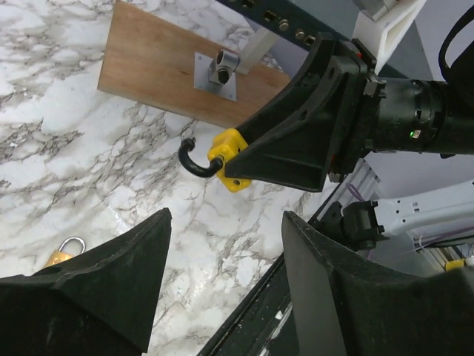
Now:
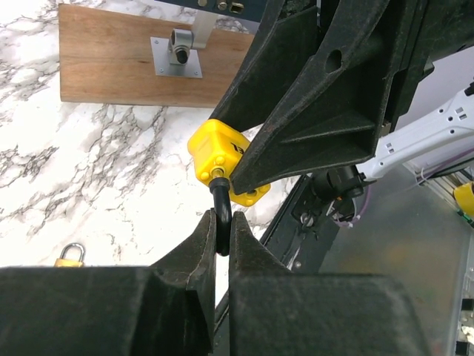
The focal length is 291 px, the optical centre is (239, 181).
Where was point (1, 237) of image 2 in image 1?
[0, 213]
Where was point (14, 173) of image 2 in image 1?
[31, 149]
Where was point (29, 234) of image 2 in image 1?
[30, 217]
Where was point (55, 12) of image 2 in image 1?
[110, 6]
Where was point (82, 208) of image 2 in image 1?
[93, 201]
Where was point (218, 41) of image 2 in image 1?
[255, 72]
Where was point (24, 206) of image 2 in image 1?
[33, 185]
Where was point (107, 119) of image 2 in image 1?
[137, 118]
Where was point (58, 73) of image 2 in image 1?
[100, 61]
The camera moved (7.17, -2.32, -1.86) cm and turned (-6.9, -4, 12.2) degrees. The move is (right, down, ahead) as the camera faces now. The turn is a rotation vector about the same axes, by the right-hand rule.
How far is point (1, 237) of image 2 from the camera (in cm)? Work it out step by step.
Same point in image 1: (0, 213)
Lens distortion: small
With the camera's turn undone = (0, 213) rotated by (6.9, 4, -12.2) degrees = (43, 222)
Shift in x = 43 - 1 = 42 px
Pixels from centre = 43 - 239 = -196 px
Depth = (focal length × move right - pixels from centre × move ahead) / shift = (291 × 7.17 - (-196) × (-1.86)) / 42 = (2086.47 - 364.56) / 42 = 1721.91 / 42 = 41.0 cm
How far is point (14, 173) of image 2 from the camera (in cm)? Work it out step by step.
Same point in image 1: (31, 149)
Lens distortion: small
With the camera's turn undone = (31, 149) rotated by (6.9, 4, -12.2) degrees = (53, 157)
Shift in x = 53 - 14 = 39 px
Pixels from centre = 53 - 239 = -186 px
Depth = (focal length × move right - pixels from centre × move ahead) / shift = (291 × 7.17 - (-186) × (-1.86)) / 39 = (2086.47 - 345.96) / 39 = 1740.51 / 39 = 44.6 cm
